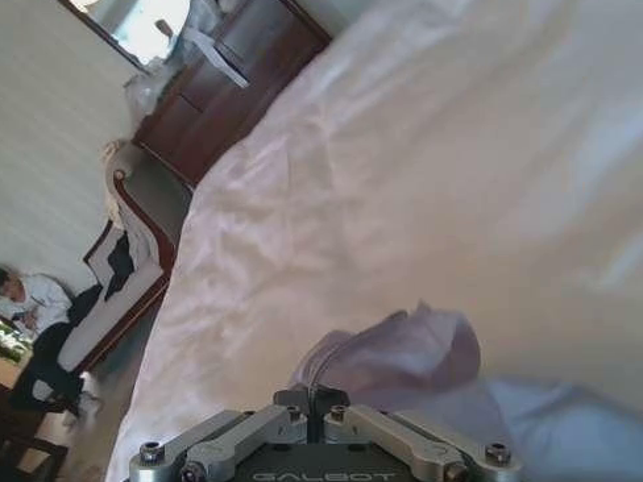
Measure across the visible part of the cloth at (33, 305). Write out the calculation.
Physical size: about 41.3 cm
Edge pixels: (13, 318), (61, 288)
Apparent size = sqrt((61 - 13)^2 + (318 - 288)^2) = 57 px
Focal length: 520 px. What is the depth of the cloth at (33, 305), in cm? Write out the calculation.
Depth = focal length * physical size / apparent size = 520 * 41.3 / 57 = 376.8 cm
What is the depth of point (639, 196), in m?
0.32
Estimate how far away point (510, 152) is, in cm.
44.5
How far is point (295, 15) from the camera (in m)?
2.65
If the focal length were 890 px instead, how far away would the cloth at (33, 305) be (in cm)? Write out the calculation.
Depth = focal length * physical size / apparent size = 890 * 41.3 / 57 = 644.9 cm
